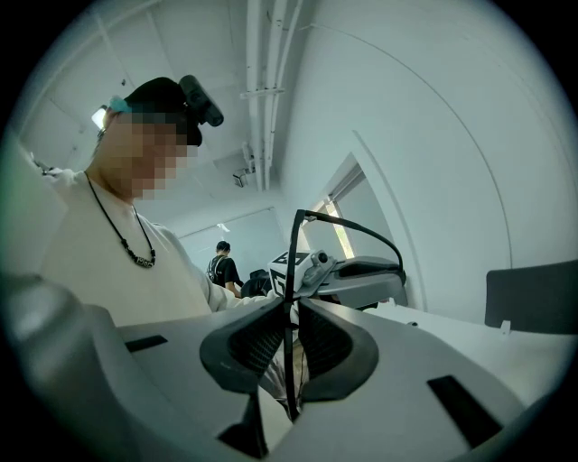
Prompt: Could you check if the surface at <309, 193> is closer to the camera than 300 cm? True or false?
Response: True

